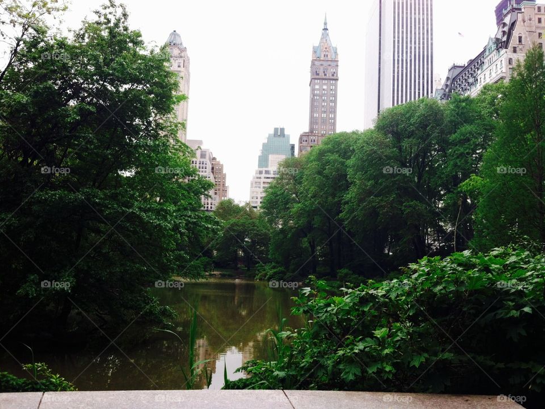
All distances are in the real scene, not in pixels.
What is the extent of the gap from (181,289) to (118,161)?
17.0 meters

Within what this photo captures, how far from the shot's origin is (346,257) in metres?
36.3

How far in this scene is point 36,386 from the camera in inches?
152

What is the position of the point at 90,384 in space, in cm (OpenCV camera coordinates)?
(-335, 330, 829)

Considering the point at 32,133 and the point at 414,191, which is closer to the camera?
the point at 32,133

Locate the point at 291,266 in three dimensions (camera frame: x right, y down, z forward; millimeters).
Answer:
(1709, 5572, 40406)

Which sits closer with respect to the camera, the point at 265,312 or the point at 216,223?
the point at 216,223

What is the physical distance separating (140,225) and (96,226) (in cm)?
126

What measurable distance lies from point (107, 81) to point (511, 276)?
38.4 ft

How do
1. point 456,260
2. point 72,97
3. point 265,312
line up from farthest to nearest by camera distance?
point 265,312, point 72,97, point 456,260

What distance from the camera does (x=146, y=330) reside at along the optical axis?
13148mm

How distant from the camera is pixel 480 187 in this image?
2008 cm

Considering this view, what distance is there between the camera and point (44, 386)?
3.98 metres

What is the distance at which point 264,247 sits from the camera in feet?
170

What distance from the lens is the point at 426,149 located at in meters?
28.3

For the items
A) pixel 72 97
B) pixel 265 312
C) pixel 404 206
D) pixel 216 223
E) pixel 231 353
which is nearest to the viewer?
pixel 231 353

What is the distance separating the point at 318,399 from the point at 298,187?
35.2 m

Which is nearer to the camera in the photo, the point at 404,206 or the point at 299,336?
the point at 299,336

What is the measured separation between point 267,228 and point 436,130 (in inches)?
849

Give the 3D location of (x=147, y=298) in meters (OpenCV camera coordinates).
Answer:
(-3.45, 2.60, 12.48)

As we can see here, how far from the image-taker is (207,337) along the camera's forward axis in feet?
41.4

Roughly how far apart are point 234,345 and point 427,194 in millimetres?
20702

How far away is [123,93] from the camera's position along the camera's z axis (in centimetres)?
1292
